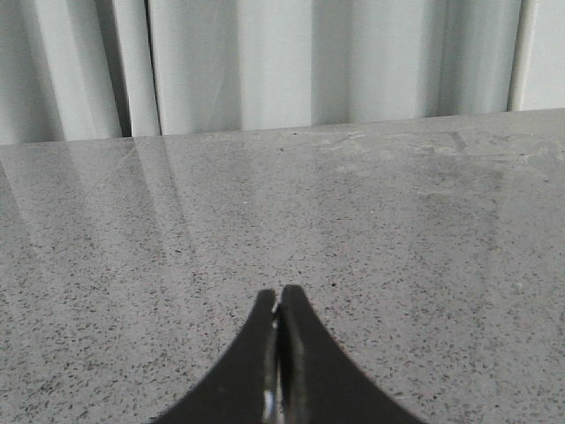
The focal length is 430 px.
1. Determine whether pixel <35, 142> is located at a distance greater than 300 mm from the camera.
Yes.
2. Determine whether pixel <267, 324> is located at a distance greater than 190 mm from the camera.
No.
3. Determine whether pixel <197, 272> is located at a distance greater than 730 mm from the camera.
No.
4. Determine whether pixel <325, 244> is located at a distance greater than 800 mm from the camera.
No.
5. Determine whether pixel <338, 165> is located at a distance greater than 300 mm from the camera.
Yes.
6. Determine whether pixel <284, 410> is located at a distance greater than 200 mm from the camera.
No.
